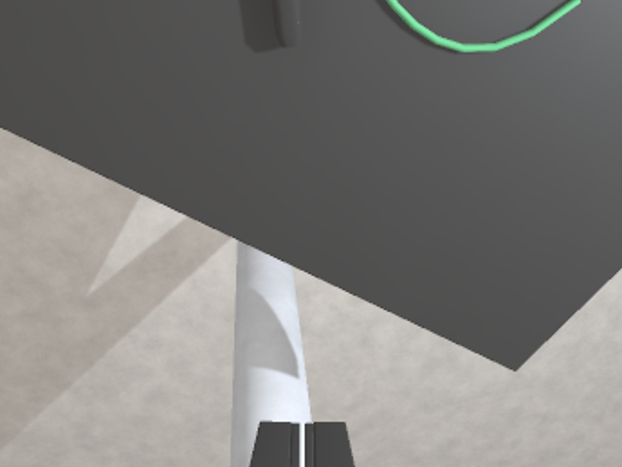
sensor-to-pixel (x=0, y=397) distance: 140 cm.
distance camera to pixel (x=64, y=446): 151 cm.
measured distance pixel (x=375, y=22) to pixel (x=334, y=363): 123 cm.
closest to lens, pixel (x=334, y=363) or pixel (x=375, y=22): Pixel (x=375, y=22).
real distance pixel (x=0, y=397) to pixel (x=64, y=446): 23 cm.
